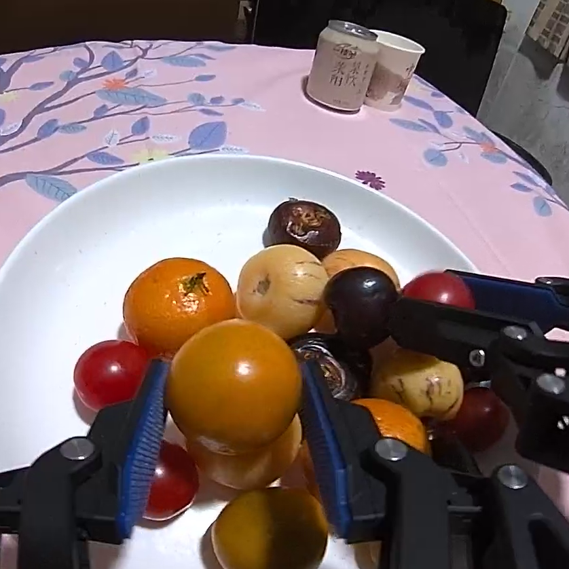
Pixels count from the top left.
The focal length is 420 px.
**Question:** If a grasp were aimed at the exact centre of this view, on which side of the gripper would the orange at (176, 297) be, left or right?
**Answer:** left

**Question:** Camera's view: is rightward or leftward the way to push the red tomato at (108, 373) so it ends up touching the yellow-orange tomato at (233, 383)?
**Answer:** rightward

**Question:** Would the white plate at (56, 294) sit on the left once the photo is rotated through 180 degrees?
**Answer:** no

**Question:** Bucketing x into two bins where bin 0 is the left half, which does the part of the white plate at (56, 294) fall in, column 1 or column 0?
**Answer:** column 0

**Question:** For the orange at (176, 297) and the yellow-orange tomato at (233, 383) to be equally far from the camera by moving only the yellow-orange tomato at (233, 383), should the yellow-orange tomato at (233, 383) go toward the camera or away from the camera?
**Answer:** away from the camera

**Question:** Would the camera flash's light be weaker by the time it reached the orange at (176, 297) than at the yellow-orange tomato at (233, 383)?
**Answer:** yes

